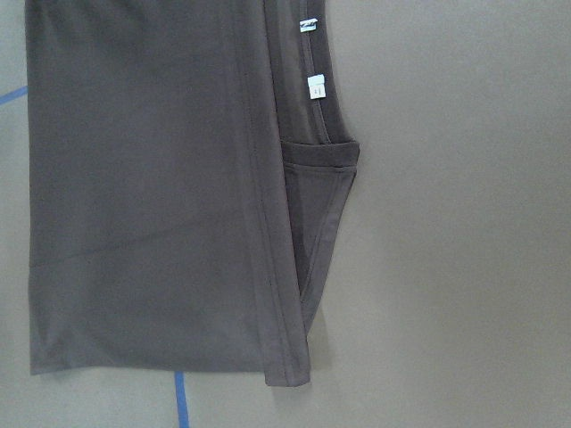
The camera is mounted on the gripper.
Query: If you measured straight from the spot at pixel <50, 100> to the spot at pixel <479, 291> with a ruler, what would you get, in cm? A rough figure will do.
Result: 45 centimetres
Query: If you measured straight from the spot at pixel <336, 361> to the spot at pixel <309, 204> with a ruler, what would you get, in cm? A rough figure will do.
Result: 12 centimetres
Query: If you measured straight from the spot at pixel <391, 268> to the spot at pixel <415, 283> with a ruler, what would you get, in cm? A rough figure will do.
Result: 2 centimetres
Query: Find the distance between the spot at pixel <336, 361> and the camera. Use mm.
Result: 307 millimetres
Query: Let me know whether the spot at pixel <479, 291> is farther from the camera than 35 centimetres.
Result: No
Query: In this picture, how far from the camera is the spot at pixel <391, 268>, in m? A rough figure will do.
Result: 0.30 metres
